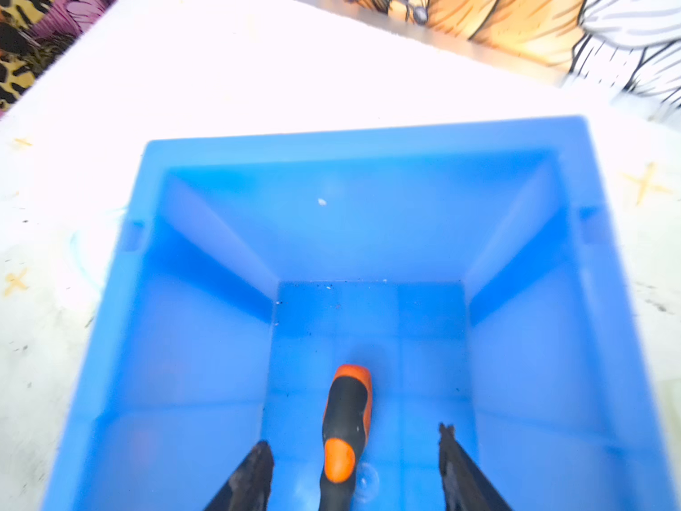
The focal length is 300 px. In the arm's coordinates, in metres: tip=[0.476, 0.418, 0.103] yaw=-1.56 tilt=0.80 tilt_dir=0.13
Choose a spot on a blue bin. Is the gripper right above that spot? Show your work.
Blue bin: at (377, 274)
Where the gripper would land: (369, 429)
Gap right in the picture ≈ 0.006 m
Gap up in the picture ≈ 0.084 m
Picture right, in the arm's axes = (cos(yaw), sin(yaw)) = (cos(-1.56), sin(-1.56)) = (0.011, -1.000)
Picture up, in the arm's axes = (-sin(yaw), cos(yaw)) = (1.000, 0.011)
Move = gap right · picture right + gap up · picture up = 0.006 · (0.011, -1.000) + 0.084 · (1.000, 0.011) = (0.084, -0.005) m
Target = tip + move = (0.476, 0.418) + (0.084, -0.005) = (0.560, 0.413) m
Length of the move = √(0.084² + (-0.005)²) = 0.084 m
Lined up (within 0.02 m)? 0.084 ≥ 0.02, so no
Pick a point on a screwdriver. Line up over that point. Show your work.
Screwdriver: at (344, 420)
Where the gripper would land: (369, 429)
Gap right in the picture ≈ -0.012 m
Gap up in the picture ≈ 0.005 m
Picture right, in the arm's axes = (cos(yaw), sin(yaw)) = (cos(-1.56), sin(-1.56)) = (0.011, -1.000)
Picture up, in the arm's axes = (-sin(yaw), cos(yaw)) = (1.000, 0.011)
Move = gap right · picture right + gap up · picture up = -0.012 · (0.011, -1.000) + 0.005 · (1.000, 0.011) = (0.005, 0.012) m
Target = tip + move = (0.476, 0.418) + (0.005, 0.012) = (0.481, 0.430) m
Length of the move = √(0.005² + 0.012²) = 0.013 m
Lined up already (within 0.02 m)? 0.013 < 0.02, so yes
